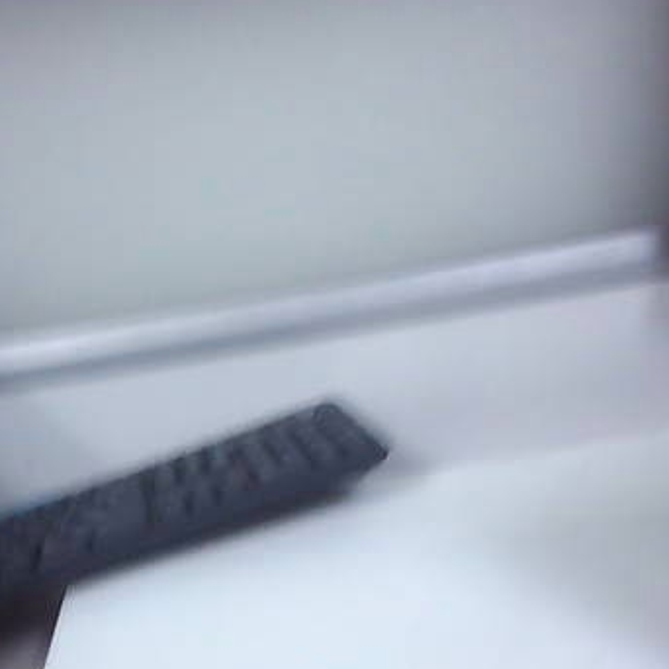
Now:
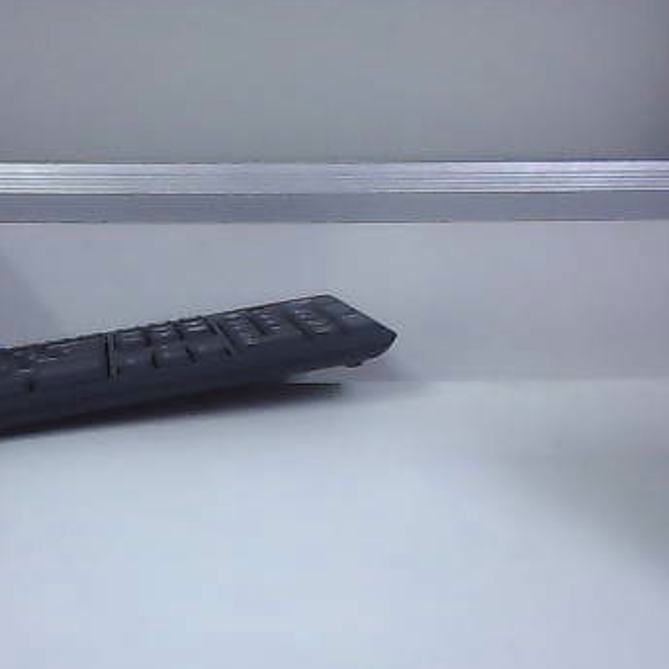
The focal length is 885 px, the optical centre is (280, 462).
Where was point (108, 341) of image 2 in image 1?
[146, 485]
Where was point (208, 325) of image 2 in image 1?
[229, 455]
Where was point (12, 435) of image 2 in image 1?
[83, 577]
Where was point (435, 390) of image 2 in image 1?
[431, 482]
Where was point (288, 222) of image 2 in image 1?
[283, 346]
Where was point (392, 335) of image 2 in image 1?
[385, 452]
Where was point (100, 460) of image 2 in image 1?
[157, 601]
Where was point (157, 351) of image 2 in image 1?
[189, 493]
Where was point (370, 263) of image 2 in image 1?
[361, 368]
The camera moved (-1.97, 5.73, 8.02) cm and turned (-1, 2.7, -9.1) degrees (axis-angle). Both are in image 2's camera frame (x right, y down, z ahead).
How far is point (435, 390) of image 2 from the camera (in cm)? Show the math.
Same point in image 1: (431, 482)
Lens distortion: small
Without the rotation = (431, 482) rotated by (1, -2.7, 9.1) degrees = (385, 487)
Disparity in y = 487 − 390 = 97 px
Pixels from centre = 487 − 462 = 25 px
Depth = (focal length × move down − pixels from centre × move ahead) ÷ disparity = (885 × 5.73 − 25 × 8.02) ÷ 97 = (5071.05 − 200.5) ÷ 97 = 4870.55 ÷ 97 = 50.2 cm
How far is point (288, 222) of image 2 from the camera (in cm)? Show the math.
Same point in image 1: (283, 346)
Lens distortion: small
Without the rotation = (283, 346) rotated by (1, -2.7, 9.1) degrees = (261, 329)
Disparity in y = 329 − 222 = 107 px
Pixels from centre = 329 − 462 = -133 px
Depth = (focal length × move down − pixels from centre × move ahead) ÷ disparity = (885 × 5.73 − (-133) × 8.02) ÷ 107 = (5071.05 − (-1066.66)) ÷ 107 = 6137.71 ÷ 107 = 57.4 cm
